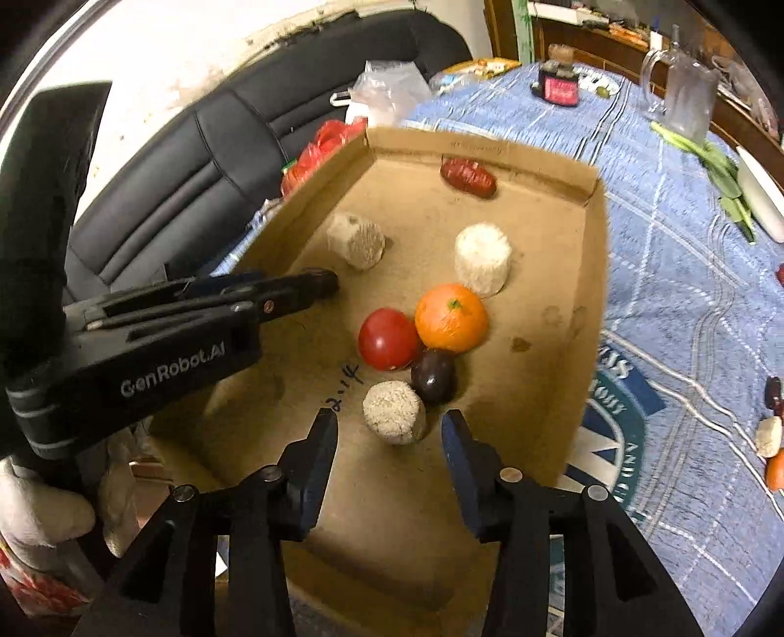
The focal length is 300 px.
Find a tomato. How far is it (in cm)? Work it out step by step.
Pixel: (387, 341)
Opposite edges: (377, 309), (397, 368)
Apparent size = √((397 − 377)² + (368 − 309)²) = 62 px
Actual size ≈ 3.0 cm
Depth = focal length × actual size ÷ apparent size = 300 × 3.0 ÷ 62 = 14.5 cm
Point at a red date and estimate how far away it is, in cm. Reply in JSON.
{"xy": [466, 175], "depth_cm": 19.1}
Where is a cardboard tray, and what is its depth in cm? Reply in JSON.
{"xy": [390, 560], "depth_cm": 12.1}
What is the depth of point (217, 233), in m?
0.828
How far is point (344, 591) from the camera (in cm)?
10.4
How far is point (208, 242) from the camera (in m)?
0.830
